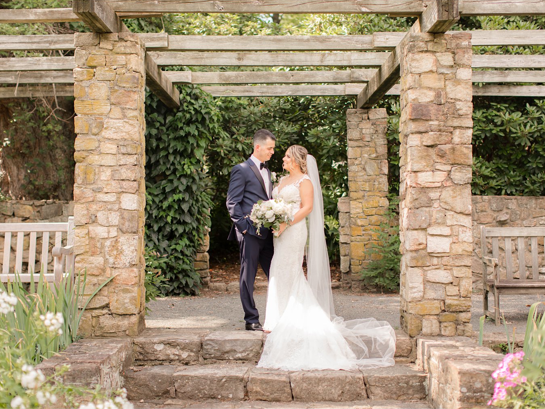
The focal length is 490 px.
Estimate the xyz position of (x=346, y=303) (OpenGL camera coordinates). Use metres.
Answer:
(1.04, -1.38, -6.84)

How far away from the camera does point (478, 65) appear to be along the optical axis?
21.5 feet

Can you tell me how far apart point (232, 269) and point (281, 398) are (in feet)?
22.6

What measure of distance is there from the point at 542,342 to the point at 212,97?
5829 millimetres

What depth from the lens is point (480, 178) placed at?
8.38 metres

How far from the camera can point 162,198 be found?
7.63 meters

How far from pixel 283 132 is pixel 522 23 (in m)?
4.59

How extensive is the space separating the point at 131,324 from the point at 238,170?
1.75 metres

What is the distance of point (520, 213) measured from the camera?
26.7ft

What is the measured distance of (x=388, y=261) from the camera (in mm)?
7617

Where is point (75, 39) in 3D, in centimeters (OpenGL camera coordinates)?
(-176, 147, -437)

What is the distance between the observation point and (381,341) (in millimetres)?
4238

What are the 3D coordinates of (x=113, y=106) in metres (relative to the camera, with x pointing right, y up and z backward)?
(-1.42, 0.87, -4.38)

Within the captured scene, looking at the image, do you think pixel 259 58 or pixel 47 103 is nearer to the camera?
pixel 259 58

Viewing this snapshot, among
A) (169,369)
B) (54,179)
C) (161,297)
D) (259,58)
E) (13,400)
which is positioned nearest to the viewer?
(13,400)

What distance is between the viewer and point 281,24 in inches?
533

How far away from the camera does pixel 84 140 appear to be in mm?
4359

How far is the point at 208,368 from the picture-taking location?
407cm

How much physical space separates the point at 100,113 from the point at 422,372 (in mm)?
3517

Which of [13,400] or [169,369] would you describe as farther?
[169,369]

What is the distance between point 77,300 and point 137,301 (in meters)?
0.50

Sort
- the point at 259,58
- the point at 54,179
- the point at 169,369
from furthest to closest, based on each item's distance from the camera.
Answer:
the point at 54,179 → the point at 259,58 → the point at 169,369

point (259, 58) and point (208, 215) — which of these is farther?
point (208, 215)
